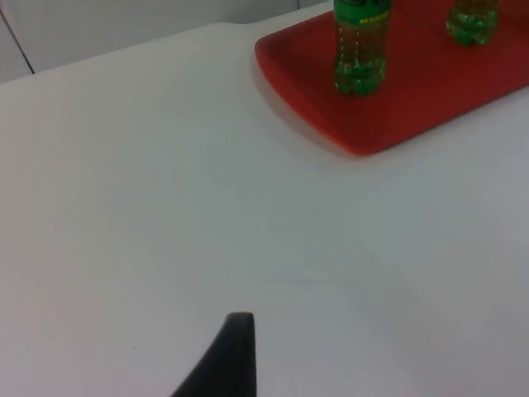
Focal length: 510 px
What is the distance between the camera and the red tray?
Roughly 61.6 cm
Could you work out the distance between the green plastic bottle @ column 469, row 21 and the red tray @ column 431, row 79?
Roughly 9.6 cm
